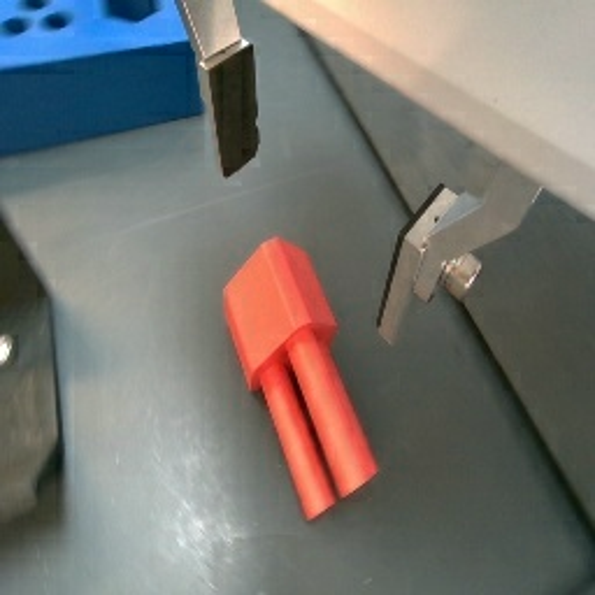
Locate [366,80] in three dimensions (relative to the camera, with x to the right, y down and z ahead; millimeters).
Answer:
(66, -143, 316)

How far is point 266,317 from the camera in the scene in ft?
0.606

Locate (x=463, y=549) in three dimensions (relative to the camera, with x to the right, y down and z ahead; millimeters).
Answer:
(90, 99, 187)

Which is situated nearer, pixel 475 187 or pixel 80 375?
pixel 80 375

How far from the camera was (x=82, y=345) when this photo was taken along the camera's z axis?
0.212m

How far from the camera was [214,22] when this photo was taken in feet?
0.396

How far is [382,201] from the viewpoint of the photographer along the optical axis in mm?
286

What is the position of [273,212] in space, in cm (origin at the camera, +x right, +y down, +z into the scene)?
(-1.3, -4.7, 27.0)

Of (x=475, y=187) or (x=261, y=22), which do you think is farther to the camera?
(x=261, y=22)

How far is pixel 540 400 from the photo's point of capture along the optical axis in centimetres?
21.0

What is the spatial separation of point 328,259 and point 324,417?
0.109 metres

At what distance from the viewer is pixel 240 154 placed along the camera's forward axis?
154 millimetres

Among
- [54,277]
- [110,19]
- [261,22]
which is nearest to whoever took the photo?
[54,277]

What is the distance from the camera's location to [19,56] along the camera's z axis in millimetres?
238

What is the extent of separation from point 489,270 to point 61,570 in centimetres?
26.8

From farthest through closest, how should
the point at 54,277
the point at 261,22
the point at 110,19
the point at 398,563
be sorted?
the point at 261,22 > the point at 110,19 > the point at 54,277 > the point at 398,563

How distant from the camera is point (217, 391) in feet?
0.687

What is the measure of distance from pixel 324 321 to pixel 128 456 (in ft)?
0.380

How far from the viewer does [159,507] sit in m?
0.181

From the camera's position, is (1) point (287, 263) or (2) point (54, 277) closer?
(1) point (287, 263)

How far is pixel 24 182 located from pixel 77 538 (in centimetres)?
19.4

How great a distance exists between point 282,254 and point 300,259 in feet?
0.066
